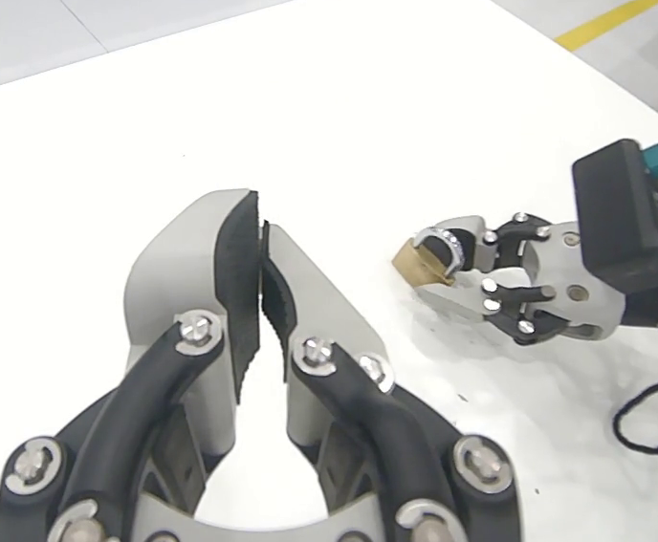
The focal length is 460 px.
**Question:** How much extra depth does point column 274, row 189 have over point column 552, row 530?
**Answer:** 7.6 centimeters

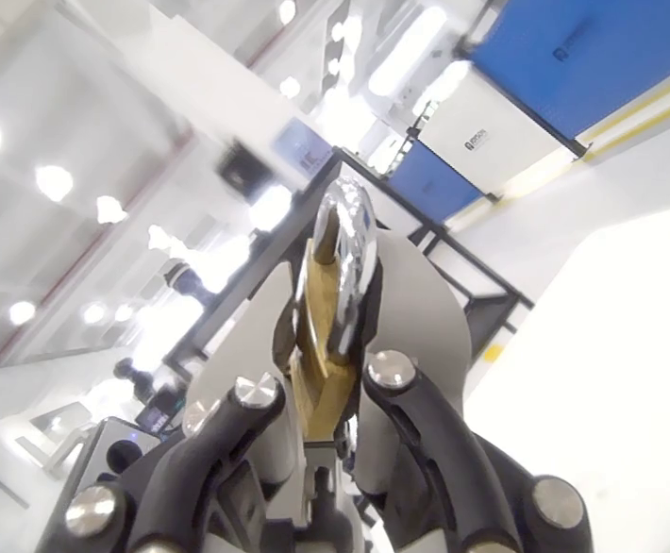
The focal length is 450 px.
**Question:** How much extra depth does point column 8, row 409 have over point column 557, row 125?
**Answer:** 255.7 centimeters

